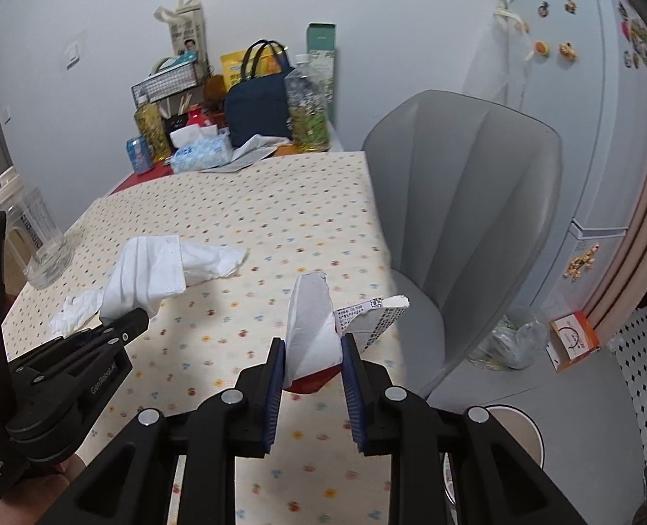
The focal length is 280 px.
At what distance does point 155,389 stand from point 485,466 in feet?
0.827

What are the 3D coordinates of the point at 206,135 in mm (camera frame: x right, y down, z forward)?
(-267, -299, 559)

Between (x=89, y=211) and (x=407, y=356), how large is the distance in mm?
850

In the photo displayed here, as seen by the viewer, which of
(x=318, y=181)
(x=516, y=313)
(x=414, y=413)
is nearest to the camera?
(x=414, y=413)

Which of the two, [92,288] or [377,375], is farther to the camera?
[92,288]

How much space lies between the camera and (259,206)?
0.421 metres

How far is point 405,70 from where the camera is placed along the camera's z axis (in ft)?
2.648

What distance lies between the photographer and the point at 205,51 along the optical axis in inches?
27.97

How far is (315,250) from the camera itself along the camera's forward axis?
1.074ft

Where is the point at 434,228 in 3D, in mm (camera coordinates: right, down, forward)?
(252, -77, 594)

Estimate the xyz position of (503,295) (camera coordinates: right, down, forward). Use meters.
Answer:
(0.290, 0.050, 0.380)

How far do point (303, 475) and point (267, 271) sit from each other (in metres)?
0.214

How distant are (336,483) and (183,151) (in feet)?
2.189

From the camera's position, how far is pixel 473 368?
90.6 cm

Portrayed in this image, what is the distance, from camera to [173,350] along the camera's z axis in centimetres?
23.0

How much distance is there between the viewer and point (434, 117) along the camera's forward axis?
1.732 feet

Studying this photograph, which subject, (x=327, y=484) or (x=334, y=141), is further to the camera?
(x=334, y=141)

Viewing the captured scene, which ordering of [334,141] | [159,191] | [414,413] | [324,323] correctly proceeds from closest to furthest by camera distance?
[414,413] → [324,323] → [159,191] → [334,141]

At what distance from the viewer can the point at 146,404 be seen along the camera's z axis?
0.185 meters

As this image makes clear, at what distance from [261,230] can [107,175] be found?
1146 millimetres

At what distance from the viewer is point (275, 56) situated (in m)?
0.614

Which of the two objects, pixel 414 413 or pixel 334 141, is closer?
pixel 414 413

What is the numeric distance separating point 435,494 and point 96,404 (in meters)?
0.126
